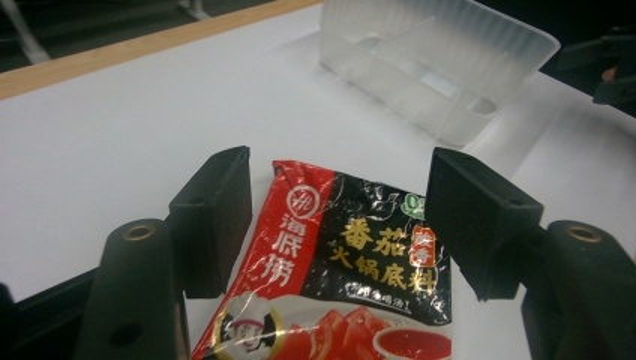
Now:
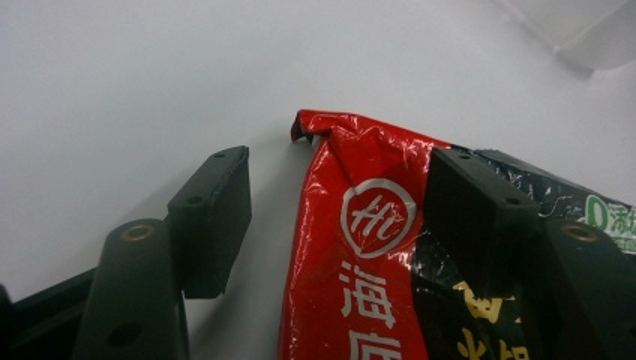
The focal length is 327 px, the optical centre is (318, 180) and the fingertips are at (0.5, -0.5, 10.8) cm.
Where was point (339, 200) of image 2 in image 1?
[286, 193]
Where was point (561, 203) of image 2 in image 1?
[393, 196]
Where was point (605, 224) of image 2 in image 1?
[417, 206]
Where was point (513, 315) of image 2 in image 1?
[372, 247]
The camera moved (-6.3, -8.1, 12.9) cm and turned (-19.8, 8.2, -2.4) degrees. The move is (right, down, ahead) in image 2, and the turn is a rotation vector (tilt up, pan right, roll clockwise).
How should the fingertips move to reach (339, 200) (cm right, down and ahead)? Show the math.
In image 1: (286, 193)
Lens distortion: small
Without the rotation = (286, 193) rotated by (19.8, -8.2, 2.4) degrees = (236, 73)
Parallax in y = 73 - 200 = -127 px
Pixels from centre = 73 - 180 = -107 px
Depth = (focal length * move down - pixels from centre * move ahead) / parallax = (327 * (-8.1) - (-107) * 12.9) / (-127) = (-2648.7 - (-1380.3)) / (-127) = -1268.4 / (-127) = 10.0 cm
Right of the camera = (x - centre x) * depth / focal length = (339 - 318) * 10.0 / 327 = 0.6 cm
Down from the camera = (y - centre y) * depth / focal length = (200 - 180) * 10.0 / 327 = 0.6 cm
From the fingertips = (right, down, depth) - fingertips = (0.6, 0.6, 10.0) - (0.5, -0.5, 10.8) = (0.1, 1.1, -0.8) cm
Is that point where the fingertips would close? yes
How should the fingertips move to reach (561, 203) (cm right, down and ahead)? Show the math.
In image 1: (393, 196)
Lens distortion: small
Without the rotation = (393, 196) rotated by (19.8, -8.2, 2.4) degrees = (348, 83)
Parallax in x = 348 - 561 = -213 px
Pixels from centre = 348 - 318 = 30 px
Depth = (focal length * move right - pixels from centre * move ahead) / parallax = (327 * (-6.3) - 30 * 12.9) / (-213) = (-2060.1 - 387) / (-213) = -2447.1 / (-213) = 11.5 cm
Right of the camera: about 8.7 cm
Down from the camera: about 0.8 cm
From the fingertips = (right, down, depth) - fingertips = (8.7, 0.8, 11.5) - (0.5, -0.5, 10.8) = (8.2, 1.3, 0.7) cm
Is that point where the fingertips would close? no
